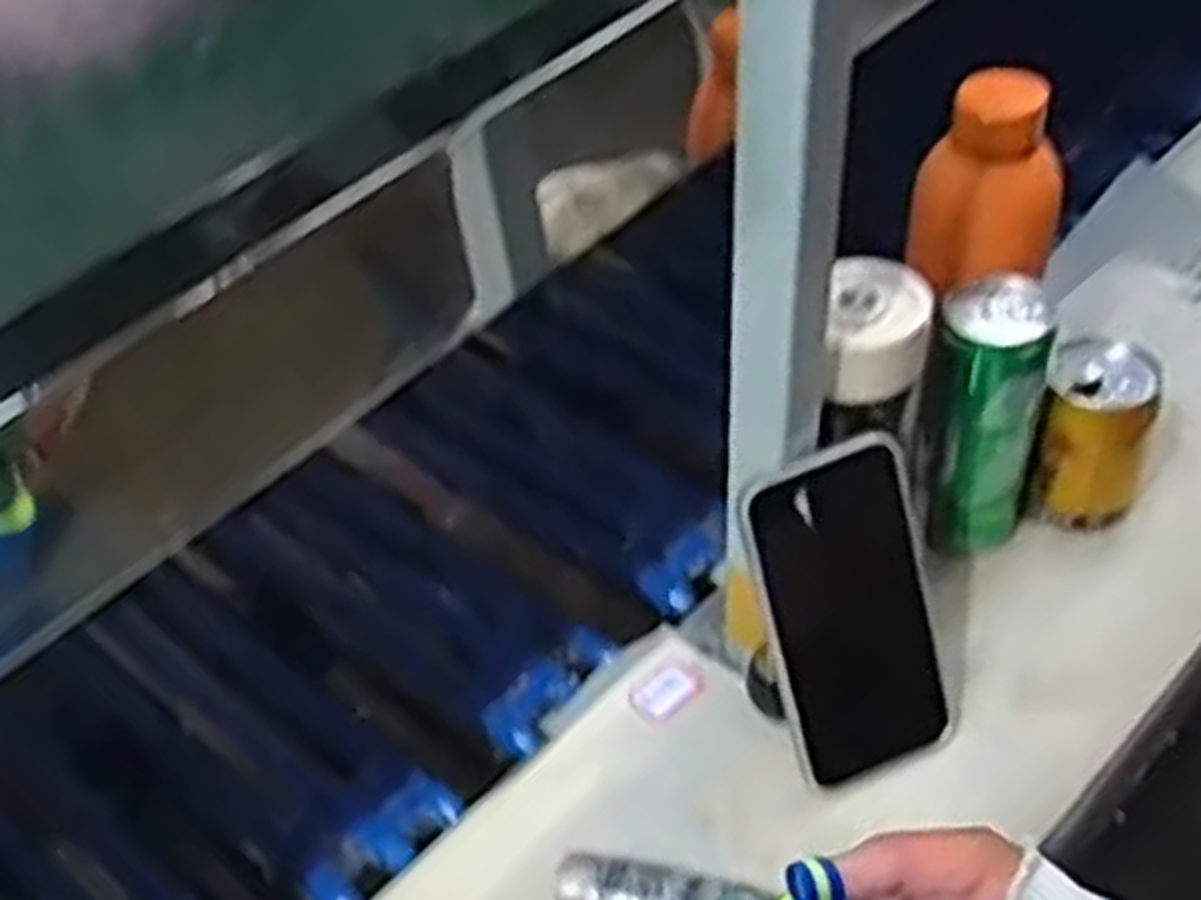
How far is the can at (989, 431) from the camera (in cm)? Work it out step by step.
Edge pixels: (1007, 275), (955, 555)
Real size across the view ≈ 14.8 cm
Size in the image = √((1007 − 955)² + (555 − 275)²) = 285 px
Focal length ≈ 1340 px
Distance = focal length × real size ÷ size in the image = 1340 × 14.8 ÷ 285 = 69.6 cm
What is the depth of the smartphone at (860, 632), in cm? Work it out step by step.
Edge pixels: (817, 451), (884, 769)
Real size across the view ≈ 15.3 cm
Size in the image = √((884 − 817)² + (769 − 451)²) = 325 px
Distance = focal length × real size ÷ size in the image = 1340 × 15.3 ÷ 325 = 63.1 cm
